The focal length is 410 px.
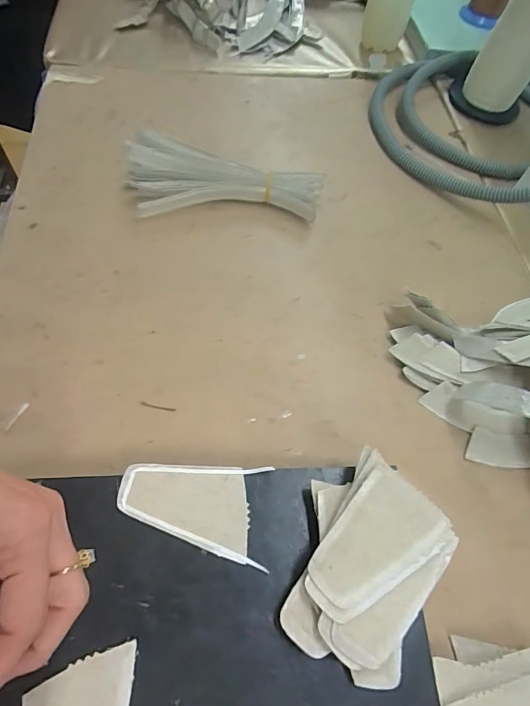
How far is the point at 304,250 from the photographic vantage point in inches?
16.48

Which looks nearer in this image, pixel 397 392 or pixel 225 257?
pixel 397 392

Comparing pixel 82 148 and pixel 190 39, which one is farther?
pixel 190 39

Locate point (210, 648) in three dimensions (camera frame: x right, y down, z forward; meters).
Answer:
(-0.031, 0.171, 0.238)

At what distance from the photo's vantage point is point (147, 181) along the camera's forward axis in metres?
0.425

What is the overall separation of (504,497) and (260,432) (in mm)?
191

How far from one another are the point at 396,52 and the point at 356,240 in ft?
1.199

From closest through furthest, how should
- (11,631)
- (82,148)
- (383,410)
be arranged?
(11,631) < (383,410) < (82,148)

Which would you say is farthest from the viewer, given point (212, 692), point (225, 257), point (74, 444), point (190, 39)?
point (190, 39)

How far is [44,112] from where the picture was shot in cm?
49.2

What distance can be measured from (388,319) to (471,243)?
0.143 metres

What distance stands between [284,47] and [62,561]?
64.7 centimetres

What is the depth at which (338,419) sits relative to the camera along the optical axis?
0.337 meters

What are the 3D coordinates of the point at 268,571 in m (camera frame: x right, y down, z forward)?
(0.002, 0.137, 0.258)

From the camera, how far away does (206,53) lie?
55.4 cm

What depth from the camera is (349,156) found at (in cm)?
48.5

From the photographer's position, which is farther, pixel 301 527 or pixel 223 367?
pixel 223 367

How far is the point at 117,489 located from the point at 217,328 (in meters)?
0.156

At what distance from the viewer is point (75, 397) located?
32.6cm

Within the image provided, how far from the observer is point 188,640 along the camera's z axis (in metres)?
0.239

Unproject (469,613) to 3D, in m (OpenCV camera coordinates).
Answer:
(0.135, 0.173, 0.274)

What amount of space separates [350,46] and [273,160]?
1.026 ft

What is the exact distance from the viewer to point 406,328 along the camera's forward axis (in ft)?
1.219
